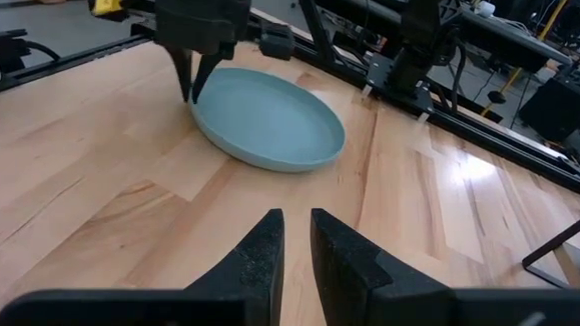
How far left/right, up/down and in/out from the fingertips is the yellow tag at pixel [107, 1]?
left by 147 mm, up by 90 mm, forward by 204 mm
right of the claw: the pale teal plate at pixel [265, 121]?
no
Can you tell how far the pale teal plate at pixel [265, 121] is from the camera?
~382 mm
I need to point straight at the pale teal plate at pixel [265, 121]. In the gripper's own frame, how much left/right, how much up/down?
left by 16 mm, down by 30 mm
